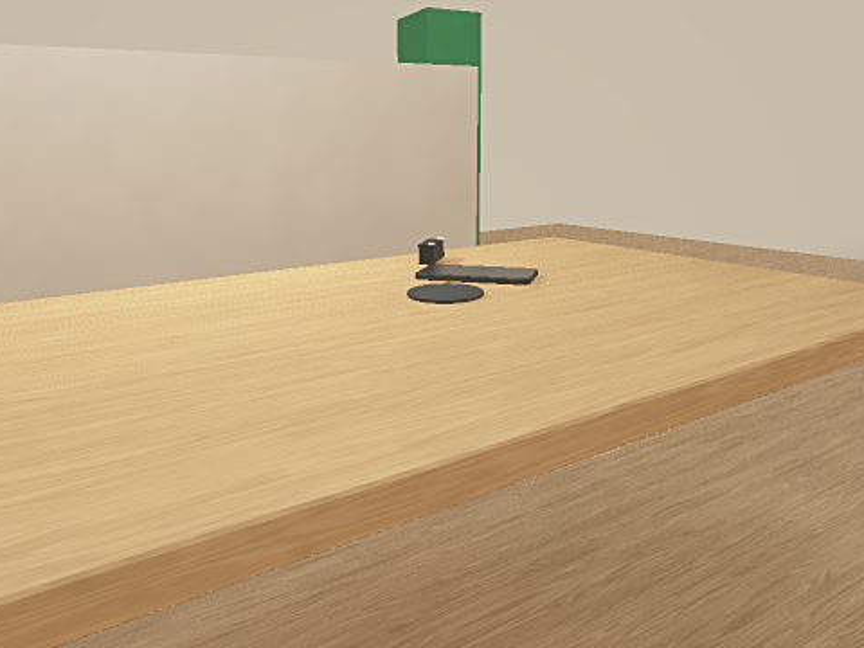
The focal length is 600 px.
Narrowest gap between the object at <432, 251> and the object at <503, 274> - 3.6 cm
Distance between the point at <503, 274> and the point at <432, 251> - 14.5 cm
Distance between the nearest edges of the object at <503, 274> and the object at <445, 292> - 2.4 cm
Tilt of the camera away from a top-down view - 74 degrees
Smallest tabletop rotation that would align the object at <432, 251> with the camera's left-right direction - 76 degrees
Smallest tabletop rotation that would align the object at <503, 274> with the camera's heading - 72 degrees
